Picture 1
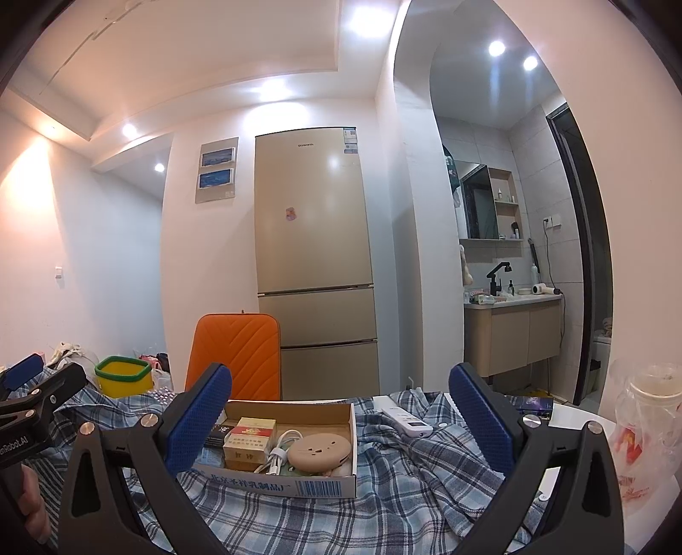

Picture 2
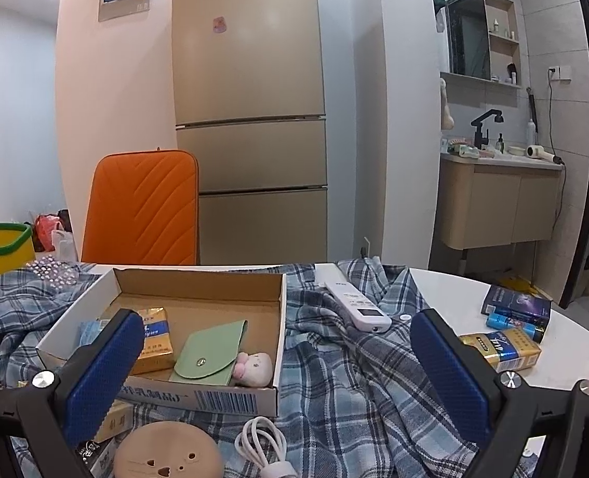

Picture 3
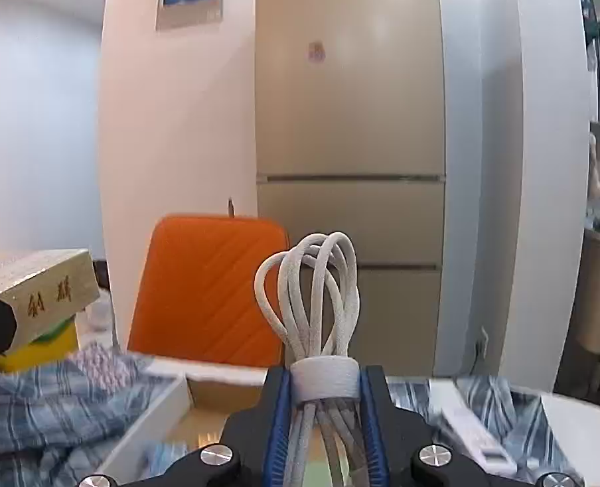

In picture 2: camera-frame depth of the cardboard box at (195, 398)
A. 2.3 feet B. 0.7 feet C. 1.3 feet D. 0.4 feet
B.
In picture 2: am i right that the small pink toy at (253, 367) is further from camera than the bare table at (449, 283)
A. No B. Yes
A.
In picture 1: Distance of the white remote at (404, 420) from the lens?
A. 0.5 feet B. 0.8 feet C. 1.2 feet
C.
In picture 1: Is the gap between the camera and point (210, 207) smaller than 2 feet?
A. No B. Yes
A.
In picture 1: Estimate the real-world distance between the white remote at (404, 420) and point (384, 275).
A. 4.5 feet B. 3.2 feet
A.
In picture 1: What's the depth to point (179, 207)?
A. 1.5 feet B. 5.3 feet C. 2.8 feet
B.
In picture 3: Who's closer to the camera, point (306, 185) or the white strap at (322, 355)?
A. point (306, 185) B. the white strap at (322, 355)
B.
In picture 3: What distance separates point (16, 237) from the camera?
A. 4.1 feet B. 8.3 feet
B.
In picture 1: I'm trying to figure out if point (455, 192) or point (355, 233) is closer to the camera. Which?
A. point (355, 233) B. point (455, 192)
A.
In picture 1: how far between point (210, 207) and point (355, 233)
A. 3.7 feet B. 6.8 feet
A.
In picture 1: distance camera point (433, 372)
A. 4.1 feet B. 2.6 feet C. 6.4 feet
A.
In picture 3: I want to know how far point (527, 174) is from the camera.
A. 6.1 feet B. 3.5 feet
B.
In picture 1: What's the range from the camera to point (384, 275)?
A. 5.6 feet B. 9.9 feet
A.
